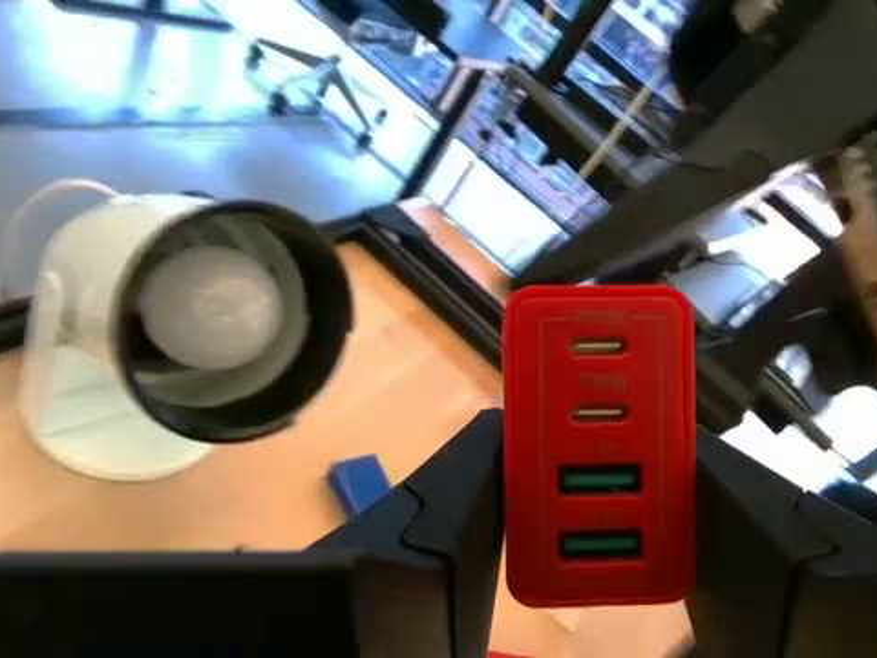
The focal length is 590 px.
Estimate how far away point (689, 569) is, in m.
0.085
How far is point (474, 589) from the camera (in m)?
0.074
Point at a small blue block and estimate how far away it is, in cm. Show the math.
Pixel: (357, 476)
Edge pixels: (335, 494), (382, 470)
Size in pixels = √((382 - 335)² + (494 - 470)²) = 53 px
Real size ≈ 3.6 cm
Depth = focal length × real size / size in pixels = 590 × 3.6 / 53 = 40.1 cm
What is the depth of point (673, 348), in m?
0.085
